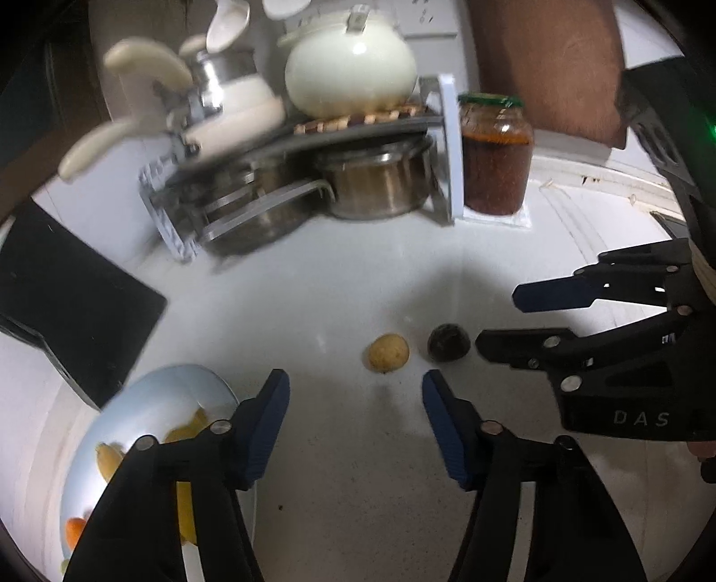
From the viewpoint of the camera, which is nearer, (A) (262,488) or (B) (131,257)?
(A) (262,488)

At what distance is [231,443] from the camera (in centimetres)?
7.1

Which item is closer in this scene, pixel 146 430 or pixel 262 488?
pixel 262 488

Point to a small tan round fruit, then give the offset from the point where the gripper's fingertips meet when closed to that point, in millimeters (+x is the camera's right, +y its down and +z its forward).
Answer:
(388, 353), offset (22, -4, 42)

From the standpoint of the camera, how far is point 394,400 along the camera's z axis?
0.557 feet

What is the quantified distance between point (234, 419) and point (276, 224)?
29.2 centimetres

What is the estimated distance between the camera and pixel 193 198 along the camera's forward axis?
0.935ft

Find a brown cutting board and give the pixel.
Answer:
(546,58)

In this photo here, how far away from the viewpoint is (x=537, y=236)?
0.25 metres

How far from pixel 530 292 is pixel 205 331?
28.4 cm

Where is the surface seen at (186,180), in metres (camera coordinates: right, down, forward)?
(-0.203, -0.150, 0.263)

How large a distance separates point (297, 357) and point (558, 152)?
495 millimetres

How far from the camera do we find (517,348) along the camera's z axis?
0.349 feet

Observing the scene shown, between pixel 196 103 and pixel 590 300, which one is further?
pixel 196 103

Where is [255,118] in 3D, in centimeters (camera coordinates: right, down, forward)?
(-11.5, -21.6, 25.2)

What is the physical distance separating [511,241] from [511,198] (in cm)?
6.0

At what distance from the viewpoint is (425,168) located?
31.0 centimetres

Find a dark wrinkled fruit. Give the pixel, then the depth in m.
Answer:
(449,343), 0.167 m

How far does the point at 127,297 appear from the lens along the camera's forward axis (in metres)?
0.23

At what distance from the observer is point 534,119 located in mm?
268
